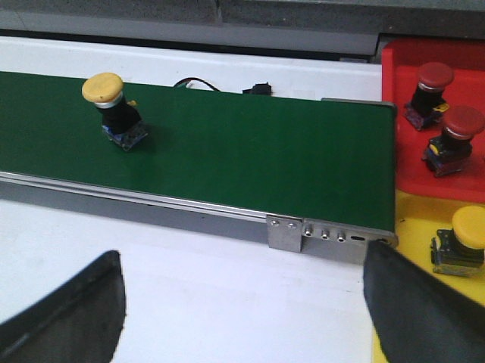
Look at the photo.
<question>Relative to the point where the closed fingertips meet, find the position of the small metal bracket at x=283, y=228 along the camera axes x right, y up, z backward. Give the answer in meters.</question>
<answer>(0.038, -0.020, -0.231)</answer>
